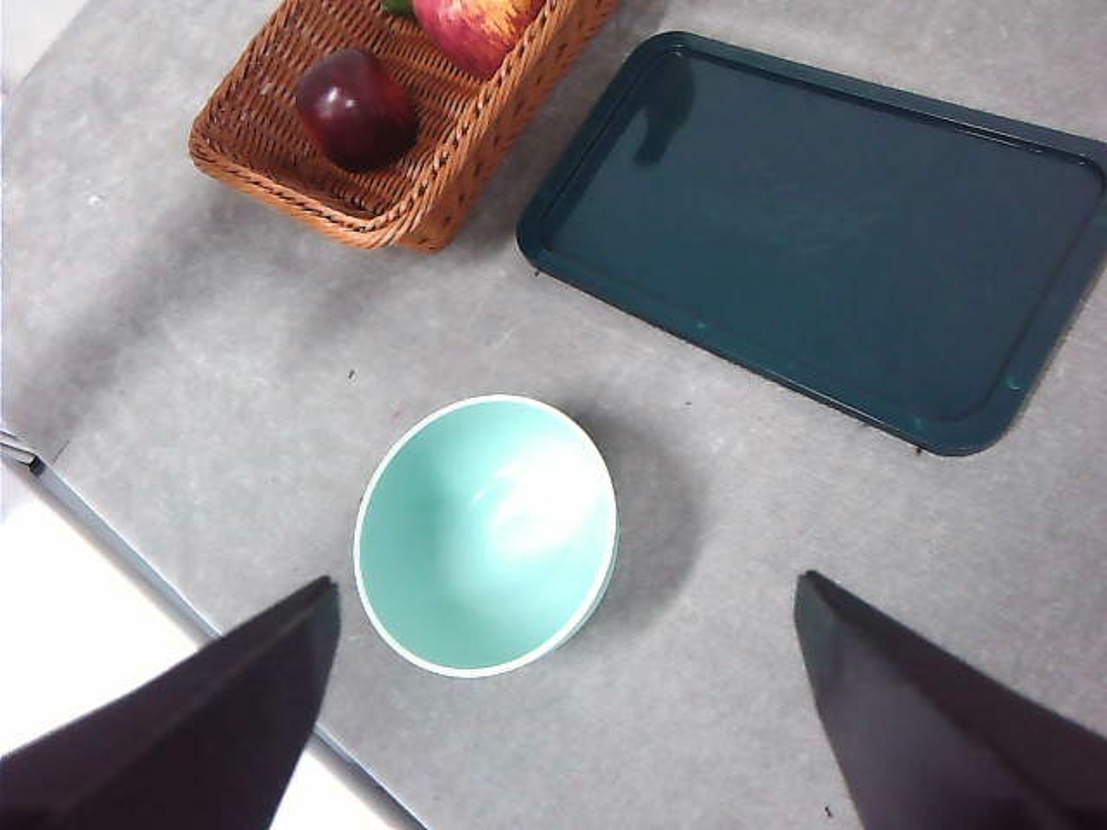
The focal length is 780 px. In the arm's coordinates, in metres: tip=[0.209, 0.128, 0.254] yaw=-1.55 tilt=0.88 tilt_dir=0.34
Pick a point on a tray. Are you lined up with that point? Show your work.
Tray: at (831, 242)
Spot straight below the gripper: (763, 717)
Offset right in the image ~ 0.054 m
Offset up in the image ~ 0.214 m
Image right, in the arm's axes = (cos(yaw), sin(yaw)) = (cos(-1.55), sin(-1.55)) = (0.021, -1.000)
Image up, in the arm's axes = (-sin(yaw), cos(yaw)) = (1.000, 0.021)
Move = offset right * image right + offset up * image up = 0.054 * (0.021, -1.000) + 0.214 * (1.000, 0.021) = (0.215, -0.050) m
Target = tip + move = (0.209, 0.128) + (0.215, -0.050) = (0.424, 0.078) m
Length of the move = sqrt(0.215**2 + (-0.050)**2) = 0.221 m
Lined up (within 0.02 m)? 0.221 >= 0.02, so no
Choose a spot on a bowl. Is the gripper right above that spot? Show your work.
Bowl: at (486, 535)
Spot straight below the gripper: (763, 717)
Offset right in the image ~ -0.125 m
Offset up in the image ~ 0.085 m
Image right, in the arm's axes = (cos(yaw), sin(yaw)) = (cos(-1.55), sin(-1.55)) = (0.021, -1.000)
Image up, in the arm's axes = (-sin(yaw), cos(yaw)) = (1.000, 0.021)
Move = offset right * image right + offset up * image up = -0.125 * (0.021, -1.000) + 0.085 * (1.000, 0.021) = (0.082, 0.127) m
Target = tip + move = (0.209, 0.128) + (0.082, 0.127) = (0.291, 0.255) m
Length of the move = sqrt(0.082**2 + 0.127**2) = 0.151 m
Lined up (within 0.02 m)? 0.151 >= 0.02, so no
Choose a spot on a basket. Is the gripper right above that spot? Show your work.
Basket: at (417, 192)
Spot straight below the gripper: (763, 717)
Offset right in the image ~ -0.141 m
Offset up in the image ~ 0.248 m
Image right, in the arm's axes = (cos(yaw), sin(yaw)) = (cos(-1.55), sin(-1.55)) = (0.021, -1.000)
Image up, in the arm's axes = (-sin(yaw), cos(yaw)) = (1.000, 0.021)
Move = offset right * image right + offset up * image up = -0.141 * (0.021, -1.000) + 0.248 * (1.000, 0.021) = (0.245, 0.146) m
Target = tip + move = (0.209, 0.128) + (0.245, 0.146) = (0.454, 0.274) m
Length of the move = sqrt(0.245**2 + 0.146**2) = 0.285 m
Lined up (within 0.02 m)? 0.285 >= 0.02, so no
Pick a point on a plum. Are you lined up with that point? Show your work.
Plum: at (355, 108)
Spot straight below the gripper: (763, 717)
Offset right in the image ~ -0.188 m
Offset up in the image ~ 0.322 m
Image right, in the arm's axes = (cos(yaw), sin(yaw)) = (cos(-1.55), sin(-1.55)) = (0.021, -1.000)
Image up, in the arm's axes = (-sin(yaw), cos(yaw)) = (1.000, 0.021)
Move = offset right * image right + offset up * image up = -0.188 * (0.021, -1.000) + 0.322 * (1.000, 0.021) = (0.318, 0.195) m
Target = tip + move = (0.209, 0.128) + (0.318, 0.195) = (0.527, 0.323) m
Length of the move = sqrt(0.318**2 + 0.195**2) = 0.373 m
Lined up (within 0.02 m)? 0.373 >= 0.02, so no
